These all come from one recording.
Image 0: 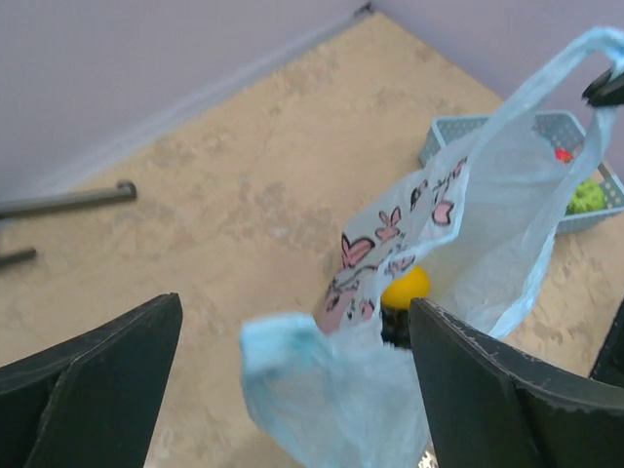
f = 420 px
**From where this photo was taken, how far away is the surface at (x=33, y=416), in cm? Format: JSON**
{"result_cm": 7.0}

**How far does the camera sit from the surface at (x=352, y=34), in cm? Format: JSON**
{"result_cm": 86.4}

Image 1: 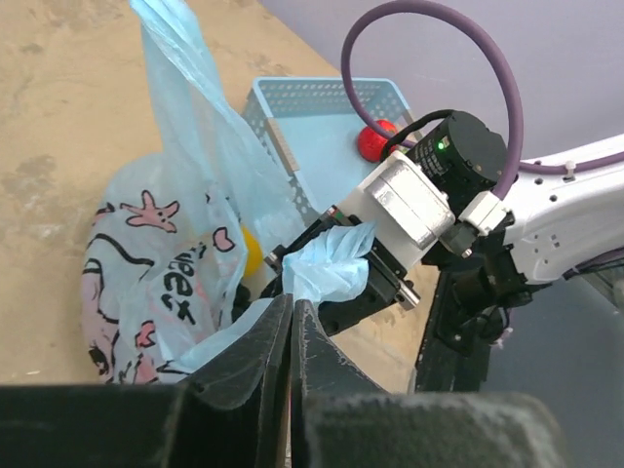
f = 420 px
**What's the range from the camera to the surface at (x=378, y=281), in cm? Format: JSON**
{"result_cm": 24.1}

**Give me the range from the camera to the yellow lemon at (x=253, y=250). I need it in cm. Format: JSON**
{"result_cm": 33.7}

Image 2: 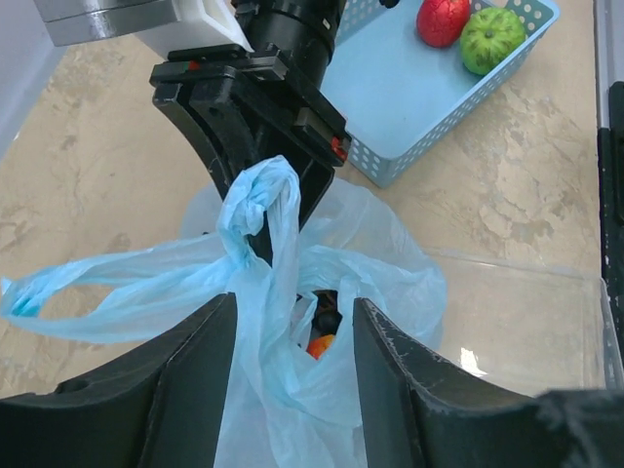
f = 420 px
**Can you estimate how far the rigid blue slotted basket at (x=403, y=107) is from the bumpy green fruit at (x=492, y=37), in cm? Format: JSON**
{"result_cm": 12.6}

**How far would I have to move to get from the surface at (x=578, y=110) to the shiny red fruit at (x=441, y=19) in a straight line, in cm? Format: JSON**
{"result_cm": 20.7}

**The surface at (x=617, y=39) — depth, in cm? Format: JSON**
{"result_cm": 55.9}

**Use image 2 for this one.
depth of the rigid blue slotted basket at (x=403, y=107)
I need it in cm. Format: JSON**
{"result_cm": 52.3}

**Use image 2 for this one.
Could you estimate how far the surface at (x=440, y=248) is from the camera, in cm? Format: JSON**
{"result_cm": 45.3}

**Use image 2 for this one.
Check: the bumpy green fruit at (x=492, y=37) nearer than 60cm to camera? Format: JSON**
{"result": true}

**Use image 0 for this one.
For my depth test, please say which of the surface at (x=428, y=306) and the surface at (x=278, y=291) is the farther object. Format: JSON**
{"result": "surface at (x=278, y=291)"}

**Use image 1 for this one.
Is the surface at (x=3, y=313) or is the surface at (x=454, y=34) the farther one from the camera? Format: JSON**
{"result": "surface at (x=454, y=34)"}

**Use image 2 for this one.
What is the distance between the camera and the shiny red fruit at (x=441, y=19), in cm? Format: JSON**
{"result_cm": 52.1}

